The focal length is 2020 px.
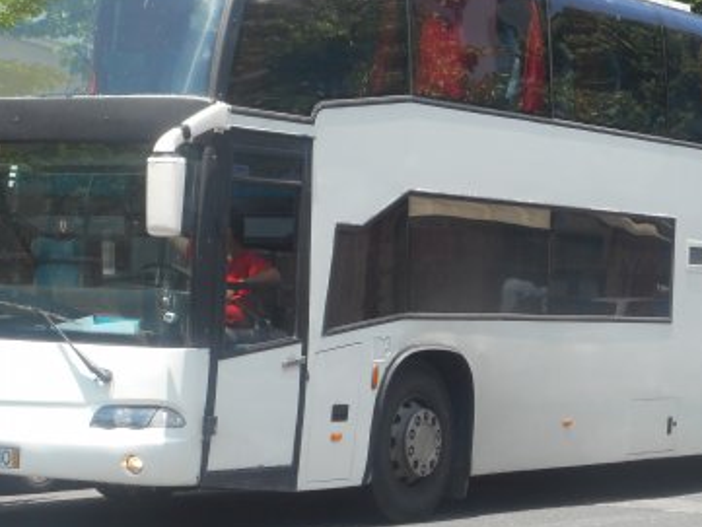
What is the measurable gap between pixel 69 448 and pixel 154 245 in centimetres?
127

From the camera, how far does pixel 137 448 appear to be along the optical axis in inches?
457

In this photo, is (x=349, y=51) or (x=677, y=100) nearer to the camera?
(x=349, y=51)

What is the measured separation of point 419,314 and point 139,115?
2955 millimetres

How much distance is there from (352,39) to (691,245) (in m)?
5.17

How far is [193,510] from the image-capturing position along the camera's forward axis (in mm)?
14720

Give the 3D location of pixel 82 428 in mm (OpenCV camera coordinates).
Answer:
(-1558, 959, 11786)

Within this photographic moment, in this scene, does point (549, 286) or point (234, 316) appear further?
point (549, 286)

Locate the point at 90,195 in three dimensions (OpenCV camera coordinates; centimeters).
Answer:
(-155, -40, 1201)

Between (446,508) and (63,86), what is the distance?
5.00 m

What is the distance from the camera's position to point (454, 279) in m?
14.3

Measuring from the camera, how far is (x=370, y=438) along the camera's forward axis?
43.9 feet

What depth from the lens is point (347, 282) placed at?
1315cm

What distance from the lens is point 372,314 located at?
1340cm

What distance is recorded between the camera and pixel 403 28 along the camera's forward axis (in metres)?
13.7

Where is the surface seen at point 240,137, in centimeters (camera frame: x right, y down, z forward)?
(-67, -76, 1212)

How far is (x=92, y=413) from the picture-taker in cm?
1180

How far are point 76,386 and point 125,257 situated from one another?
80 centimetres

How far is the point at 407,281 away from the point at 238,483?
2.31 metres

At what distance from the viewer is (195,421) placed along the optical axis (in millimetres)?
11759

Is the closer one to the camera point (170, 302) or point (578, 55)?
point (170, 302)
